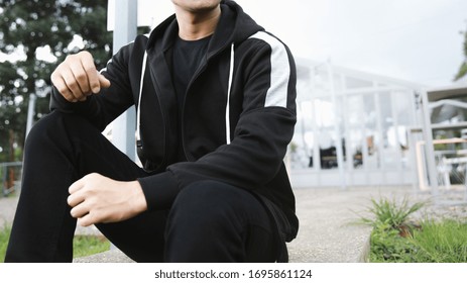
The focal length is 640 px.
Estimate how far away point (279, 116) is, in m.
1.546
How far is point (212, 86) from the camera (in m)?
1.756
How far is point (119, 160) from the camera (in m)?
1.714
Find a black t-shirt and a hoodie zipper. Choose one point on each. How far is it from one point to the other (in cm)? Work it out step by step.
Black t-shirt: pixel (186, 72), depth ~ 182.9 cm
Hoodie zipper: pixel (190, 85), depth ~ 172.9 cm
Gap across the image ~ 5.0 cm
Depth gap = 182.9 - 172.9 = 10.0 cm
Straight-line distance = sqrt(gap across the image**2 + depth gap**2) = sqrt(5.0**2 + 10.0**2) = 11.2 cm
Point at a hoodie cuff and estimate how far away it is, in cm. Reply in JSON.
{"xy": [159, 190], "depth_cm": 140.2}
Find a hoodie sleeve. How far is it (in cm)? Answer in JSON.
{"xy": [248, 131], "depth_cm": 149.7}
